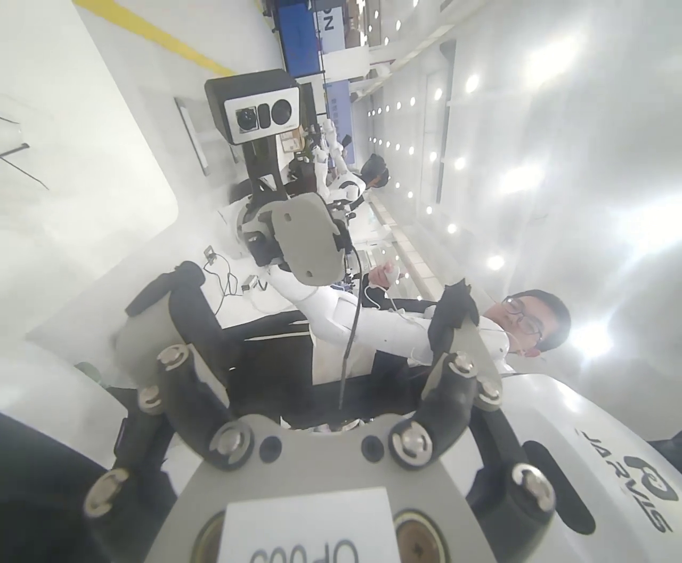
What depth would a depth sensor at the camera report for point x=420, y=111, in m? Number only. Answer: 5.80
Given point x=603, y=25 and point x=279, y=52, return the one closer to the camera. Answer: point x=603, y=25
How far back from the lens is point x=396, y=142, in m? Number only. Answer: 6.66
Please tell me the depth of point x=538, y=220 as seen from the camera. Answer in m. Number only. Answer: 3.85
